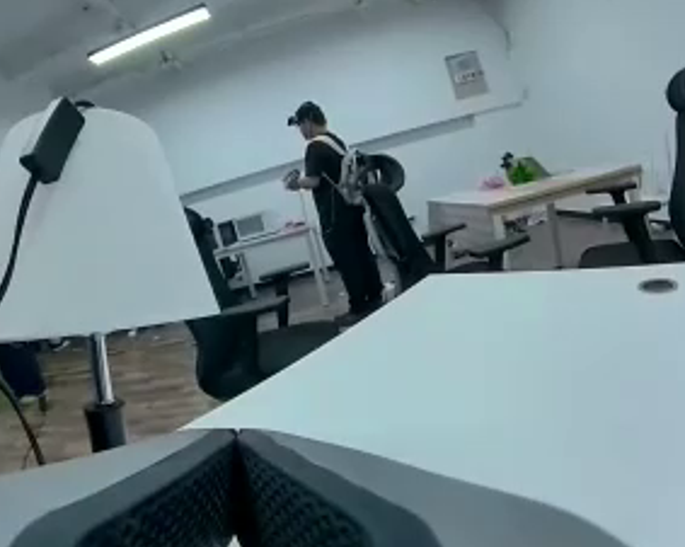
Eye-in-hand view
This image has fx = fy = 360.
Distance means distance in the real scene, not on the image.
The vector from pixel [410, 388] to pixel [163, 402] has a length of 7ft.
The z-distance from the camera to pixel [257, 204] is 14ft.
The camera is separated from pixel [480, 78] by 14ft.
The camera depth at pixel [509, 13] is 12ft.
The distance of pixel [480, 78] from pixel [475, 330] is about 15ft.
